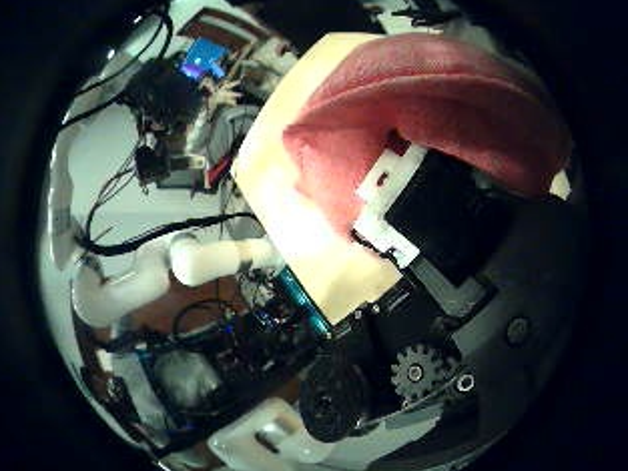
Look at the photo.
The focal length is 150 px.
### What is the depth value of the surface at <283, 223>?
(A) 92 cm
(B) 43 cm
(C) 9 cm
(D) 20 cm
(B) 43 cm

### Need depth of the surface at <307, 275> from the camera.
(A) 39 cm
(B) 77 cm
(A) 39 cm

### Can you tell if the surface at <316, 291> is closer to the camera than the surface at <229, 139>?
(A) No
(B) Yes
(B) Yes

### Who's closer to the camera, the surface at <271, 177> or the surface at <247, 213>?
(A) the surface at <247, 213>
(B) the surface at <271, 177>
(B) the surface at <271, 177>

